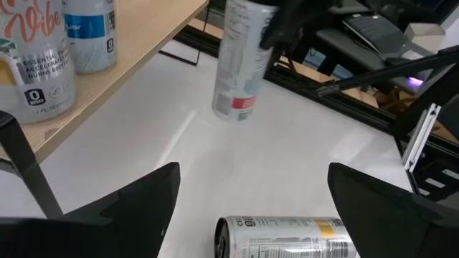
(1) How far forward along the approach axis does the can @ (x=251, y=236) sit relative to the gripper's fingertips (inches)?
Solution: 3.3
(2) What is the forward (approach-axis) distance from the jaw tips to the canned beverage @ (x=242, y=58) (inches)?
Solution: 6.3
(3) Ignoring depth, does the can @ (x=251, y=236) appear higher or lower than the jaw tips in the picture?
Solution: lower
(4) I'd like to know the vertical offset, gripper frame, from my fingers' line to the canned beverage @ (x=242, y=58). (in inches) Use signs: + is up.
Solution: +1.7
